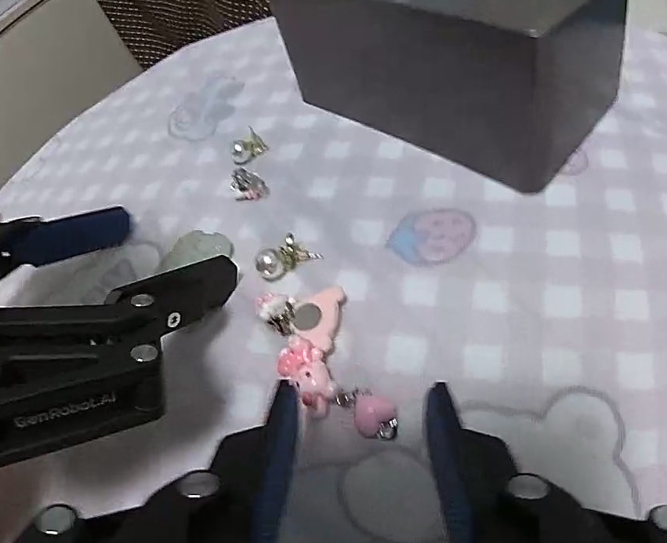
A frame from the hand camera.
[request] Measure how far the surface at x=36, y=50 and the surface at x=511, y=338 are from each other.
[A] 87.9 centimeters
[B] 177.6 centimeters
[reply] [A]
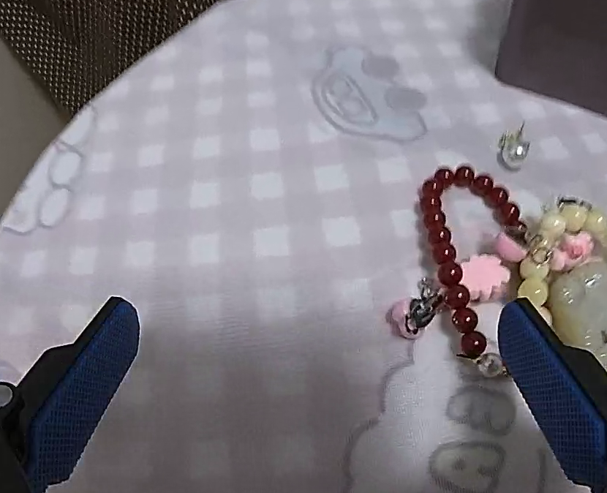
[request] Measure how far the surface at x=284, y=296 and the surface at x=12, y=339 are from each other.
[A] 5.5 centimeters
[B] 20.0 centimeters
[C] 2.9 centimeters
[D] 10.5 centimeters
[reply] [D]
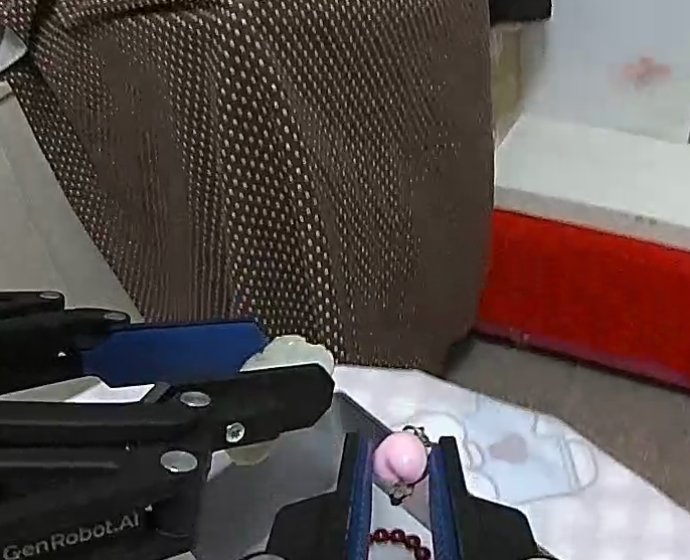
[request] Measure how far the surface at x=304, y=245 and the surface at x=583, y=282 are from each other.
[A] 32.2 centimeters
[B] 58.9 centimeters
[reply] [B]
